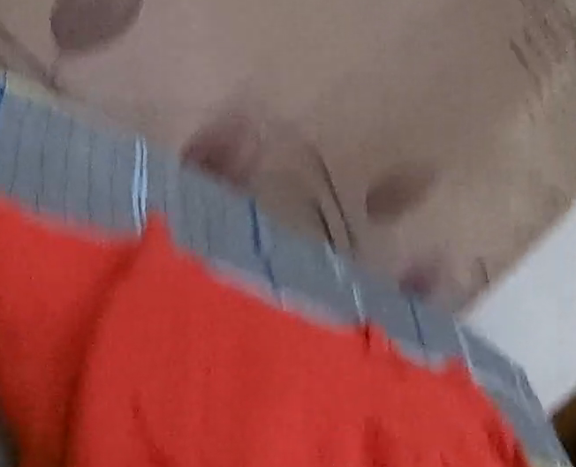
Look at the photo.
Where along the depth axis is the spot at x=504, y=63, counting from the camera?

0.409 meters

Is the spot at x=455, y=130 located more distant from the camera compared to the spot at x=570, y=180? Write 1 for yes and 0 for no.

0

Estimate the distance from the camera to the spot at x=170, y=386.

0.186 meters

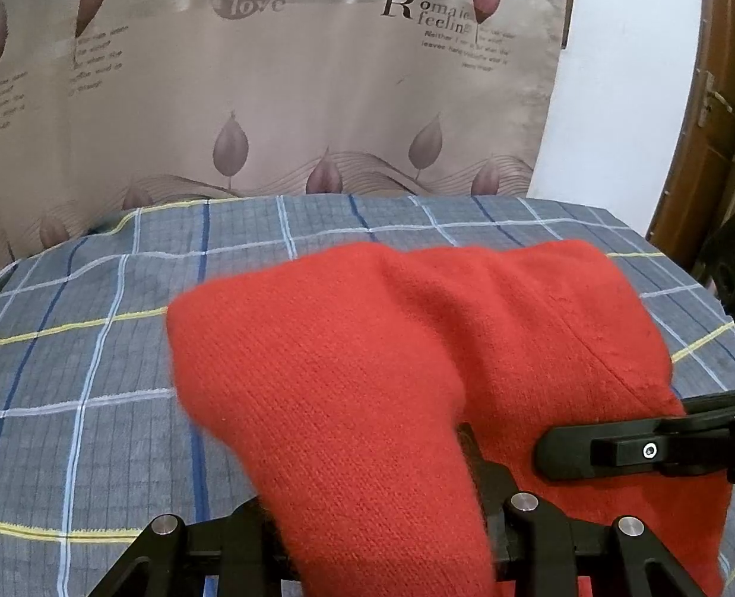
Where along the depth axis is the spot at x=650, y=135, counting from the camera?

0.606 meters

Is the spot at x=231, y=543 located more distant from the camera compared to the spot at x=528, y=134? Write 1 for yes and 0 for no.

0

Estimate the distance from the camera to the spot at x=284, y=328.

0.086 meters

